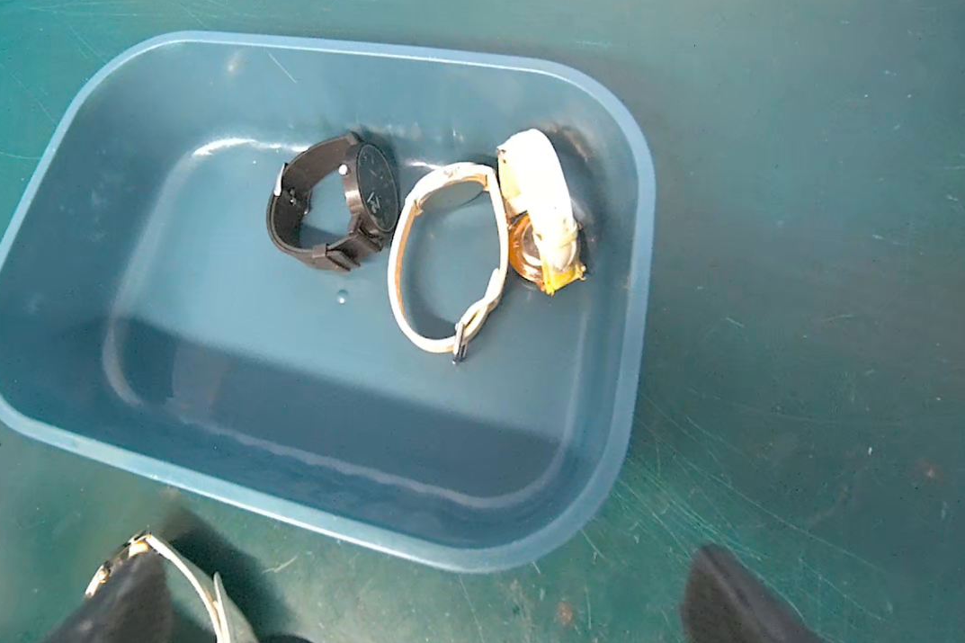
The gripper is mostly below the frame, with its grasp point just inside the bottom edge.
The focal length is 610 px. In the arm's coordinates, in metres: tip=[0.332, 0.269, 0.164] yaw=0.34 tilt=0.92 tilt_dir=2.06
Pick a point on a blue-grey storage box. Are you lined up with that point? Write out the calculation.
Blue-grey storage box: pixel (168, 351)
Where the gripper would land if lowered straight down: (483, 585)
Gap right in the image ≈ -0.142 m
Gap up in the image ≈ 0.090 m
Image right, in the arm's axes = (cos(yaw), sin(yaw)) = (cos(0.34), sin(0.34)) = (0.943, 0.333)
Image up, in the arm's axes = (-sin(yaw), cos(yaw)) = (-0.333, 0.943)
Move = gap right × image right + gap up × image up = -0.142 × (0.943, 0.333) + 0.090 × (-0.333, 0.943) = (-0.164, 0.038) m
New position = tip + move = (0.332, 0.269) + (-0.164, 0.038) = (0.168, 0.307) m
Length of the move = √((-0.164)² + 0.038²) = 0.168 m
Lined up (within 0.02 m)? 0.168 ≥ 0.02, so no
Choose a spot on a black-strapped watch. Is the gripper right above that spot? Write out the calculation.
Black-strapped watch: pixel (360, 182)
Where the gripper would land if lowered straight down: (483, 585)
Gap right in the image ≈ -0.042 m
Gap up in the image ≈ 0.140 m
Image right, in the arm's axes = (cos(yaw), sin(yaw)) = (cos(0.34), sin(0.34)) = (0.943, 0.333)
Image up, in the arm's axes = (-sin(yaw), cos(yaw)) = (-0.333, 0.943)
Move = gap right × image right + gap up × image up = -0.042 × (0.943, 0.333) + 0.140 × (-0.333, 0.943) = (-0.086, 0.118) m
New position = tip + move = (0.332, 0.269) + (-0.086, 0.118) = (0.246, 0.387) m
Length of the move = √((-0.086)² + 0.118²) = 0.146 m
Lined up (within 0.02 m)? 0.146 ≥ 0.02, so no
